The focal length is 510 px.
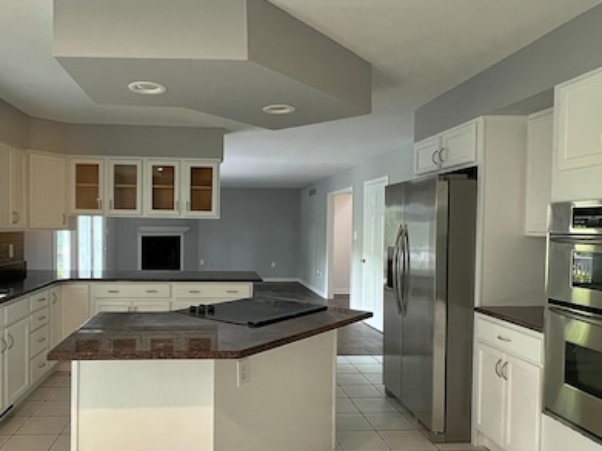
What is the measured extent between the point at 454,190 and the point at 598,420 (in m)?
1.49

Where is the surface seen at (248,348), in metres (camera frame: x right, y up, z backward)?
(-0.22, -0.51, -2.06)

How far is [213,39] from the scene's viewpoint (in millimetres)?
2048

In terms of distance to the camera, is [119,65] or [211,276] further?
[211,276]

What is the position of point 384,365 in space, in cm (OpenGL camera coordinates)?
(64, -111, -408)

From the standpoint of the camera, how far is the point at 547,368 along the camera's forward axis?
2574 mm

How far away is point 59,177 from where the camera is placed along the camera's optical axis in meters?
4.49

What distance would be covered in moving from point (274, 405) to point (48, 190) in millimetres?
3125

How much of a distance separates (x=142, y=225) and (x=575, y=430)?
8.27m

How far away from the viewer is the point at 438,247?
10.8 feet

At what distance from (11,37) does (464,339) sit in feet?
10.2

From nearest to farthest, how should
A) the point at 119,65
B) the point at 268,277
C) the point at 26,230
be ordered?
1. the point at 119,65
2. the point at 26,230
3. the point at 268,277

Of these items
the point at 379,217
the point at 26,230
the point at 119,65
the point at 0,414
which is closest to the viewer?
the point at 119,65

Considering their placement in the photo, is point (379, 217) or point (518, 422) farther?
point (379, 217)

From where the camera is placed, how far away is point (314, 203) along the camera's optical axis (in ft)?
35.5

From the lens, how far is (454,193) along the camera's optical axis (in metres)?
3.29

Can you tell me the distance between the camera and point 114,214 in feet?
15.4

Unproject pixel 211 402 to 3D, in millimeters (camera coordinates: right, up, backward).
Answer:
(-394, -771, -2153)

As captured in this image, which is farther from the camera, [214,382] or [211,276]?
[211,276]

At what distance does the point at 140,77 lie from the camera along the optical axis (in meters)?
2.22

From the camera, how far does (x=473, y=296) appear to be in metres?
3.32

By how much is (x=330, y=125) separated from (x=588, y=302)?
2943mm

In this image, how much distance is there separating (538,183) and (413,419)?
175 centimetres
